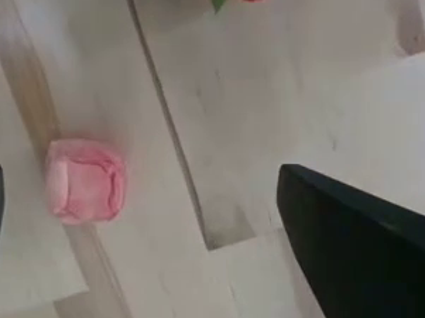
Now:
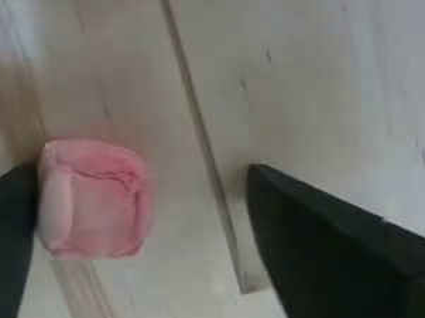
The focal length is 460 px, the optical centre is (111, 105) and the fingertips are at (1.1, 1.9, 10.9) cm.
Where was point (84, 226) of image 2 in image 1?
[75, 198]
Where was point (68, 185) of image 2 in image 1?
[65, 169]
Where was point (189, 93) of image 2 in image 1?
[162, 102]
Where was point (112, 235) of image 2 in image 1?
[95, 204]
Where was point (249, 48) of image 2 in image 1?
[203, 70]
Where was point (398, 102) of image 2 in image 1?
[311, 106]
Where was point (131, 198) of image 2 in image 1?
[108, 178]
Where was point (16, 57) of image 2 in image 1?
[37, 78]
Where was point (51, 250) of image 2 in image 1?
[55, 215]
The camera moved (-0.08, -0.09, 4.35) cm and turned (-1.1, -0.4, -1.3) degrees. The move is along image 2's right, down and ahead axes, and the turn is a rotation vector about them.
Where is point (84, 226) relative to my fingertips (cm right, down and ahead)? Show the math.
In image 1: (75, 198)
Lens distortion: small
Without the rotation = (75, 198) rotated by (1.1, 0.4, 1.3) degrees = (76, 188)
Disparity in y = 188 − 226 = -38 px
Pixels from centre = 188 − 105 = 83 px
Depth = (focal length × move down − pixels from centre × move ahead) ÷ disparity = (460 × (-0.09) − 83 × 4.35) ÷ (-38) = (-41.4 − 361.05) ÷ (-38) = -402.45 ÷ (-38) = 10.6 cm
Right of the camera = (x − centre x) × depth ÷ focal length = (84 − 111) × 10.6 ÷ 460 = -0.6 cm
Down from the camera = (y − centre y) × depth ÷ focal length = (226 − 105) × 10.6 ÷ 460 = 2.8 cm
Offset = (right, down, depth) − fingertips = (-0.6, 2.8, 10.6) − (1.1, 1.9, 10.9) = (-1.7, 0.9, -0.3) cm
Between the fingers? yes
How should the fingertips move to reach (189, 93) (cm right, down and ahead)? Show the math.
In image 1: (162, 102)
Lens distortion: small
Without the rotation = (162, 102) rotated by (1.1, 0.4, 1.3) degrees = (165, 94)
Disparity in x = 165 − 189 = -24 px
Pixels from centre = 165 − 111 = 54 px
Depth = (focal length × move right − pixels from centre × move ahead) ÷ disparity = (460 × (-0.08) − 54 × 4.35) ÷ (-24) = (-36.8 − 234.9) ÷ (-24) = -271.7 ÷ (-24) = 11.3 cm
Right of the camera = (x − centre x) × depth ÷ focal length = (189 − 111) × 11.3 ÷ 460 = 1.9 cm
Down from the camera = (y − centre y) × depth ÷ focal length = (93 − 105) × 11.3 ÷ 460 = -0.3 cm
Offset = (right, down, depth) − fingertips = (1.9, -0.3, 11.3) − (1.1, 1.9, 10.9) = (0.8, -2.2, 0.4) cm
Between the fingers? no
